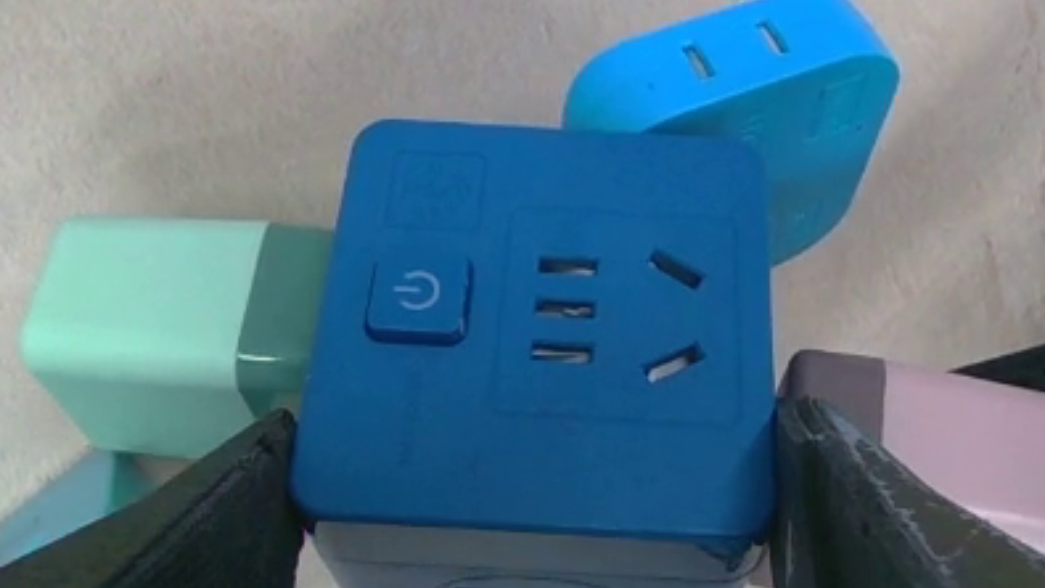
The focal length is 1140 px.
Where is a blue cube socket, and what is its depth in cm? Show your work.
Position in the image: (530, 446)
Edges: (310, 372), (770, 398)
Apparent span = sqrt((770 - 310)^2 + (398 - 372)^2) = 461 px
Real span ≈ 5.7 cm
Distance from the camera = focal length * real span / apparent span = 1140 * 5.7 / 461 = 14.1 cm
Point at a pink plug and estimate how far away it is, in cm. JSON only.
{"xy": [998, 446], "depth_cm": 15.5}
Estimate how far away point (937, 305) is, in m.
0.274
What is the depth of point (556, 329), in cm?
14.5
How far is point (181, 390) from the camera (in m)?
0.155
